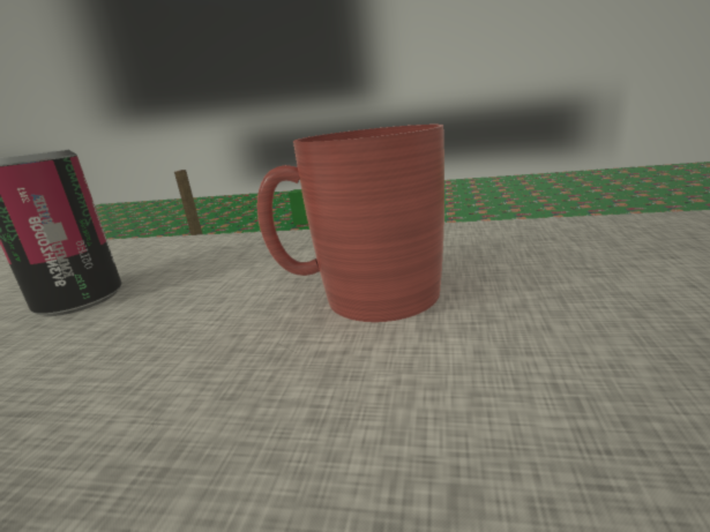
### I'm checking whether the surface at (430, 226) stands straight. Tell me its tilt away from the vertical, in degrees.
3

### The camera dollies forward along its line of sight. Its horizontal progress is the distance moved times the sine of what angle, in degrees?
68

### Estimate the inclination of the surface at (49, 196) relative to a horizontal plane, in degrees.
90

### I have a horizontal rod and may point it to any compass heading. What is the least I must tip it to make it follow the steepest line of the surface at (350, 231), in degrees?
87

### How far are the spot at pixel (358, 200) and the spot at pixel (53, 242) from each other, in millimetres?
242

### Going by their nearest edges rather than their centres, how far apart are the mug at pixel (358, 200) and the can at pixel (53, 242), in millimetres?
154

